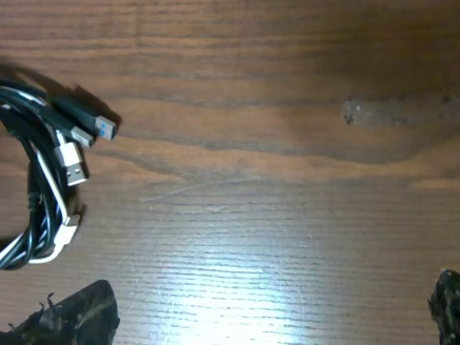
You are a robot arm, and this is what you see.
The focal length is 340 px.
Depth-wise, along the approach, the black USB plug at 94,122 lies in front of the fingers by 5.4 in.
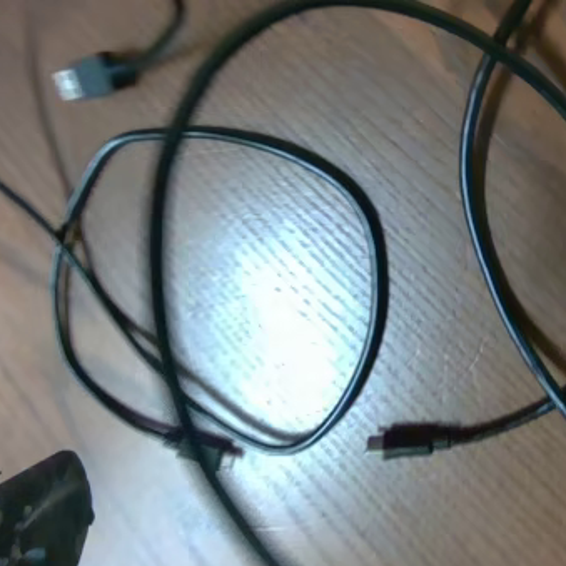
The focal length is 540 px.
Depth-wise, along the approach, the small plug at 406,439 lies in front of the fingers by 3.8 in.
